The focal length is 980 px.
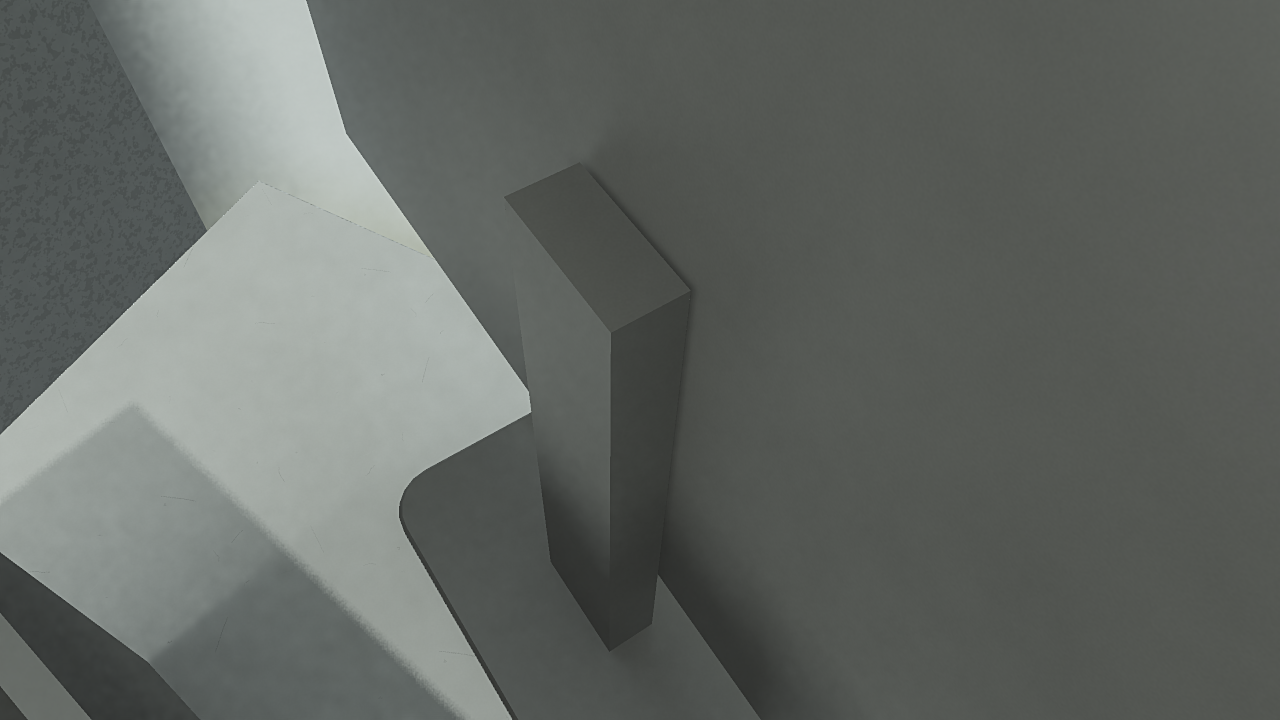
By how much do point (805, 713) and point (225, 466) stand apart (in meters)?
0.348

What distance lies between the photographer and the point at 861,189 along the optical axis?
0.579 ft

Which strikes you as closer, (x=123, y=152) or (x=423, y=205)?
(x=423, y=205)

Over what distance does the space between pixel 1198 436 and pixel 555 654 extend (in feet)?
1.247

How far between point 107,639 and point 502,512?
0.186 metres

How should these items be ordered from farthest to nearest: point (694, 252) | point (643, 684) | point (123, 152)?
point (123, 152)
point (643, 684)
point (694, 252)

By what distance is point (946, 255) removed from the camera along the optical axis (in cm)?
16.5

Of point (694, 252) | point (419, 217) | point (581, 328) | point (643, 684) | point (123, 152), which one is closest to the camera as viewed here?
point (694, 252)

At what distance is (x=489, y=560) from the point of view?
498 mm

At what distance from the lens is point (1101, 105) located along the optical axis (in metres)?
0.125

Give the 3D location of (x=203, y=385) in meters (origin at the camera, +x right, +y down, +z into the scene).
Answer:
(-0.250, 0.015, 0.562)

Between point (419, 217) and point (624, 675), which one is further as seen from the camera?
point (419, 217)

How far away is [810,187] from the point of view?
190 mm

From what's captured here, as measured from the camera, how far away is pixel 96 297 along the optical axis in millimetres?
705

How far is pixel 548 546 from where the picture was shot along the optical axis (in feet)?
1.651

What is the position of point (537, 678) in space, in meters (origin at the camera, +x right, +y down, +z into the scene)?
(-0.049, 0.152, 0.467)

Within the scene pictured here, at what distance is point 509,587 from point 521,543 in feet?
0.079

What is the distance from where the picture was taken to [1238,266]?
119 mm

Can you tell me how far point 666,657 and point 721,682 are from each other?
2.9 centimetres

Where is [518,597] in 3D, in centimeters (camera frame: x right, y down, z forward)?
(-6.1, 11.8, 48.8)

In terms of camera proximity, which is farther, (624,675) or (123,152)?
(123,152)

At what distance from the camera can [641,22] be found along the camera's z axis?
21.6 cm

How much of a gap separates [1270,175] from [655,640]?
405mm
